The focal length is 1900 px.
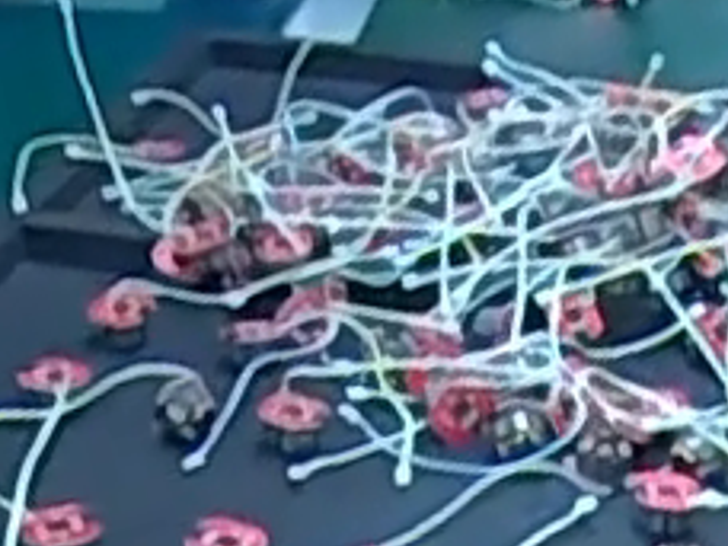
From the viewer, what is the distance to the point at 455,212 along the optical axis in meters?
0.69

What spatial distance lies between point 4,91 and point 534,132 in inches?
15.01

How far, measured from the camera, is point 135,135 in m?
0.80

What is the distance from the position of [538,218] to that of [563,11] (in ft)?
1.63

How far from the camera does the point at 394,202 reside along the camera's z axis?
69.5 centimetres

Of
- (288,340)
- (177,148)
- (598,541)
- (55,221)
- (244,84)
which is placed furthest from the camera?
(244,84)

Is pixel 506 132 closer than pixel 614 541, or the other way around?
pixel 614 541

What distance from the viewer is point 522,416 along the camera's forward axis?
57.7 cm

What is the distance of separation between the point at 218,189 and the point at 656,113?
165mm

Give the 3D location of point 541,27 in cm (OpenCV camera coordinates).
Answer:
(10.7, -14.9, 114.6)

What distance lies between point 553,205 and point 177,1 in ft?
1.81

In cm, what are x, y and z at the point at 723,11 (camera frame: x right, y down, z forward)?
(23.2, -17.0, 121.2)

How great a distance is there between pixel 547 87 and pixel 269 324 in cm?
18.7

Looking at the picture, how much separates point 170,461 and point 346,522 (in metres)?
0.06

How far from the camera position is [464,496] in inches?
21.83

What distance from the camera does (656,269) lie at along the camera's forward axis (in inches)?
25.90

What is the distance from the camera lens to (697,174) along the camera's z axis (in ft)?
2.22

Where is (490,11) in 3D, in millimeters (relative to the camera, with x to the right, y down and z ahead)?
(78, -162, 1168)

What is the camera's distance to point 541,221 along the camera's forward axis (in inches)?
26.73

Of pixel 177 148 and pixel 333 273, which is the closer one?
pixel 333 273

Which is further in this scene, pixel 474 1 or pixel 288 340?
pixel 474 1

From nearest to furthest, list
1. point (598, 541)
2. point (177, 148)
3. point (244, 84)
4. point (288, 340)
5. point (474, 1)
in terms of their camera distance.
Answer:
1. point (598, 541)
2. point (288, 340)
3. point (177, 148)
4. point (244, 84)
5. point (474, 1)

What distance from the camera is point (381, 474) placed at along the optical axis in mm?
568
